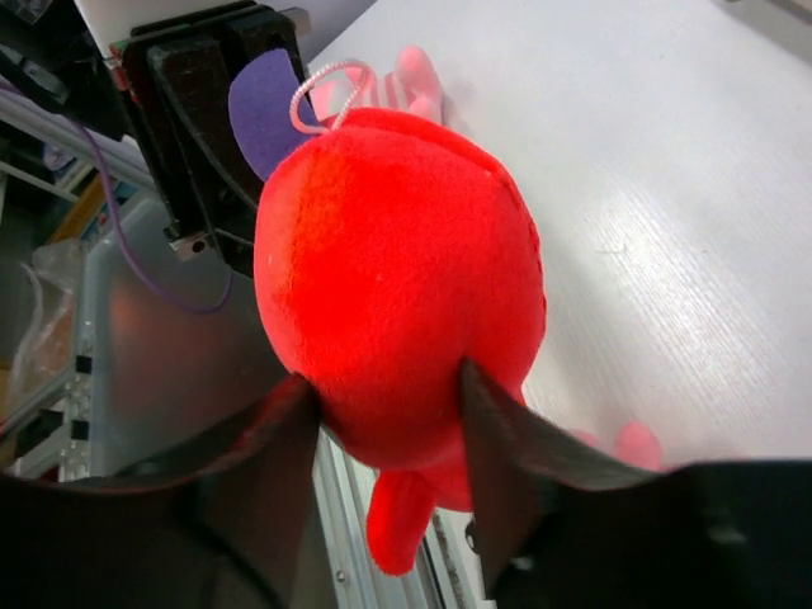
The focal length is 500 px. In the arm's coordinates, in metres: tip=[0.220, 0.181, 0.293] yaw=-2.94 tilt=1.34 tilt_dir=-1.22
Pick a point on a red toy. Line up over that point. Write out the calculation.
Red toy: at (399, 263)
Where the gripper would land: (391, 373)
Gap right in the image ≈ 0.020 m
Gap up in the image ≈ 0.018 m
Image right, in the arm's axes = (cos(yaw), sin(yaw)) = (cos(-2.94), sin(-2.94)) = (-0.980, -0.200)
Image up, in the arm's axes = (-sin(yaw), cos(yaw)) = (0.200, -0.980)
Move = gap right × image right + gap up × image up = 0.020 × (-0.980, -0.200) + 0.018 × (0.200, -0.980) = (-0.016, -0.022) m
New position = tip + move = (0.220, 0.181) + (-0.016, -0.022) = (0.204, 0.159) m
Length of the move = √((-0.016)² + (-0.022)²) = 0.027 m
Lined up to begin with (within 0.02 m)? 0.027 ≥ 0.02, so no
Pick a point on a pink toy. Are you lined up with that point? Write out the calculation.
Pink toy: at (410, 89)
Where the gripper would land: (391, 373)
Gap right in the image ≈ -0.113 m (measured parallel to the ground, though from here the point appears right of the landing spot)
Gap up in the image ≈ 0.372 m
Image right, in the arm's axes = (cos(yaw), sin(yaw)) = (cos(-2.94), sin(-2.94)) = (-0.980, -0.200)
Image up, in the arm's axes = (-sin(yaw), cos(yaw)) = (0.200, -0.980)
Move = gap right × image right + gap up × image up = -0.113 × (-0.980, -0.200) + 0.372 × (0.200, -0.980) = (0.185, -0.342) m
New position = tip + move = (0.220, 0.181) + (0.185, -0.342) = (0.405, -0.161) m
Length of the move = √(0.185² + (-0.342)²) = 0.389 m
Lined up (within 0.02 m)? 0.389 ≥ 0.02, so no
